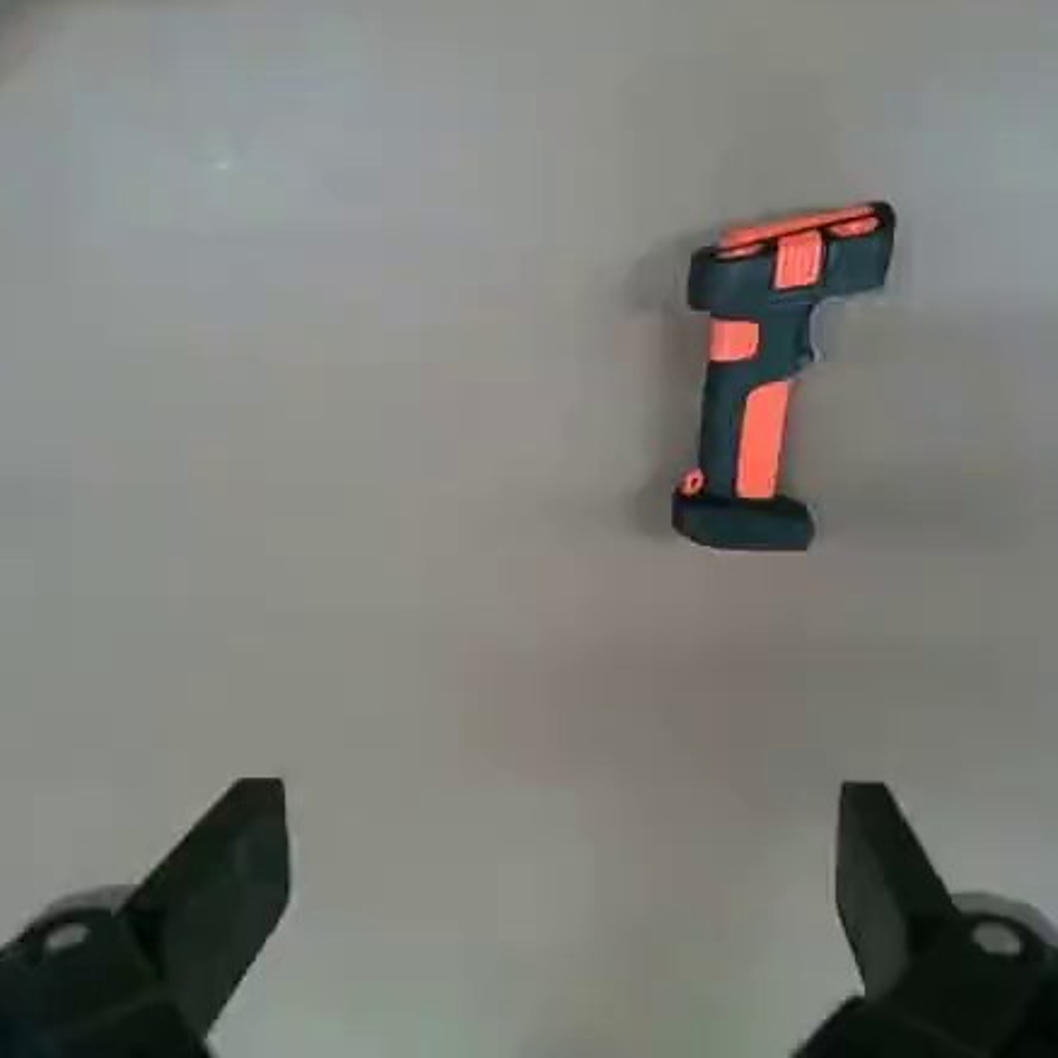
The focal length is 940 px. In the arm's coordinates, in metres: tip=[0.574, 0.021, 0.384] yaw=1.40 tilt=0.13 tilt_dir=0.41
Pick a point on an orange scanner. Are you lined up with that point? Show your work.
Orange scanner: pixel (774, 373)
Going straight down, the gripper lands at: (564, 423)
Offset right in the image ≈ 0.110 m
Offset up in the image ≈ 0.030 m
Image right, in the arm's axes = (cos(yaw), sin(yaw)) = (cos(1.40), sin(1.40)) = (0.170, 0.985)
Image up, in the arm's axes = (-sin(yaw), cos(yaw)) = (-0.985, 0.170)
Move = offset right × image right + offset up × image up = 0.110 × (0.170, 0.985) + 0.030 × (-0.985, 0.170) = (-0.011, 0.113) m
Goal = tip + move = (0.574, 0.021) + (-0.011, 0.113) = (0.563, 0.134) m
Length of the move = √((-0.011)² + 0.113²) = 0.114 m
Lined up (within 0.02 m)? 0.114 ≥ 0.02, so no
